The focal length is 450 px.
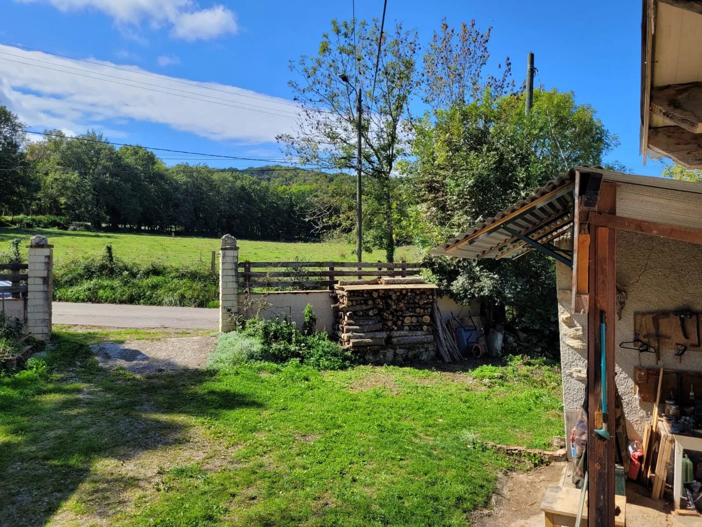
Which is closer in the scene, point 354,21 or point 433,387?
point 433,387

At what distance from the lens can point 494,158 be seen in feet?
37.5

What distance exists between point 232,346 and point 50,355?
11.2 ft

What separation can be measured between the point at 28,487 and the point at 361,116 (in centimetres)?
1630

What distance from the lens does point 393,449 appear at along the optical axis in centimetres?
538

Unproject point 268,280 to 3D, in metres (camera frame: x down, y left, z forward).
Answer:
(0.44, 2.09, 11.30)

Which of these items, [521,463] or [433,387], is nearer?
[521,463]

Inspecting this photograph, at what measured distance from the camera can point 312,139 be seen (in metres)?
19.4

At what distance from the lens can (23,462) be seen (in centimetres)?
473

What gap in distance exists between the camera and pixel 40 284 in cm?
951

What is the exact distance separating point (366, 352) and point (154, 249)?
71.6 ft

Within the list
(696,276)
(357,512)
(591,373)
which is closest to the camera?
(591,373)

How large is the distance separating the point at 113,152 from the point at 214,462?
51.8 meters

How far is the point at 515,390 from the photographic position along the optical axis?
336 inches

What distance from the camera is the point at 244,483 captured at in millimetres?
4480

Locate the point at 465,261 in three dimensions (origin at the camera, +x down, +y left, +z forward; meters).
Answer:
(-0.04, -2.97, 11.64)

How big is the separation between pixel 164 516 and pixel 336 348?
21.0 ft

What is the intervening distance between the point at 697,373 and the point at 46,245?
11.4 meters

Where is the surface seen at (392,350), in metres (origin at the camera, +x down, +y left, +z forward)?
(2.07, -0.98, 10.62)

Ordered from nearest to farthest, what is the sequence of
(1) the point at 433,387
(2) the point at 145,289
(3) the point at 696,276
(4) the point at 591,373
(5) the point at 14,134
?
(4) the point at 591,373, (3) the point at 696,276, (1) the point at 433,387, (2) the point at 145,289, (5) the point at 14,134

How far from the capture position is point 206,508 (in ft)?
13.1

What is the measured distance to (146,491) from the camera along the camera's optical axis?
4.30m
